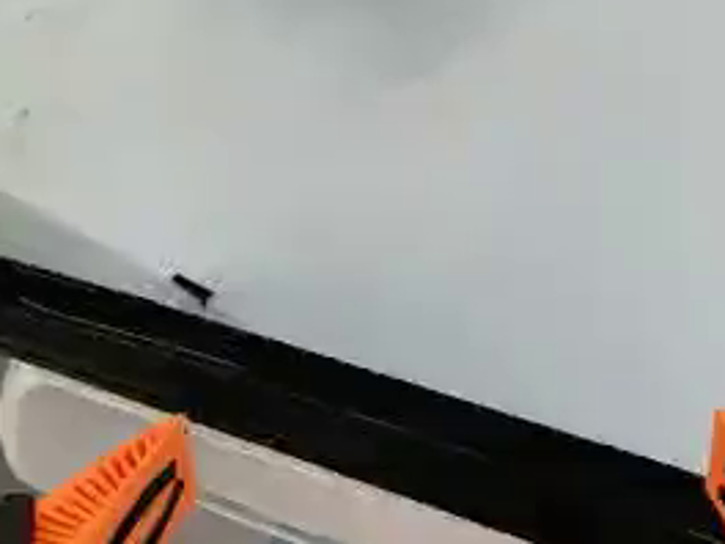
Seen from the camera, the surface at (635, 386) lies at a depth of 37 in.
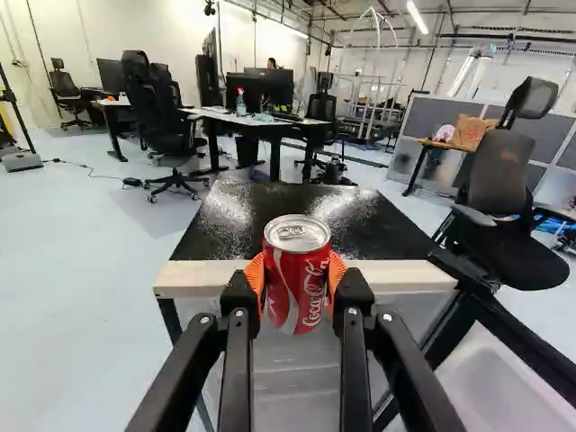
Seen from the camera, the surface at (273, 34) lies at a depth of 229 in.
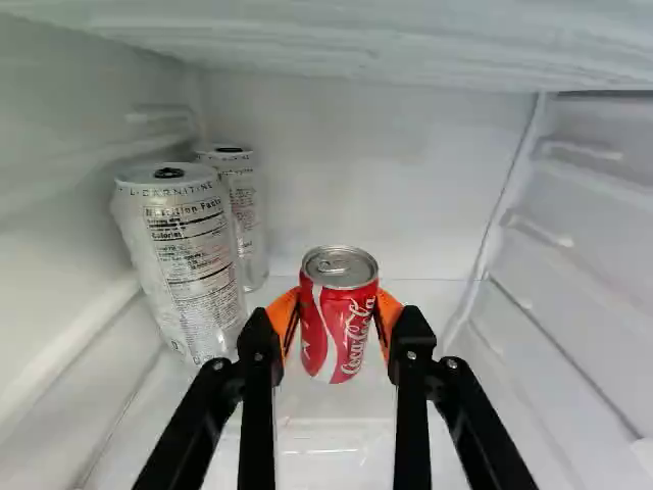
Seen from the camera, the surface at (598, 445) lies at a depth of 8 in.
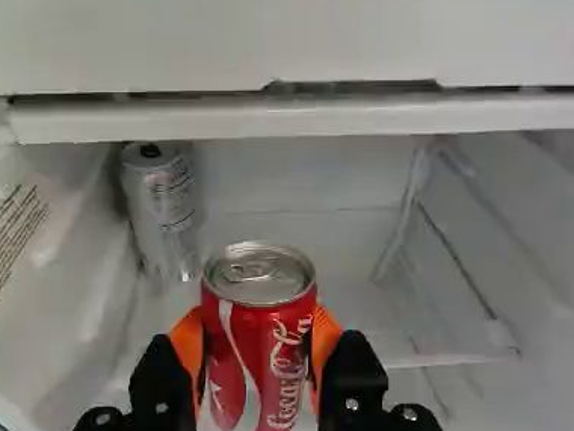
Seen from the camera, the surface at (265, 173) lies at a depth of 20 in.
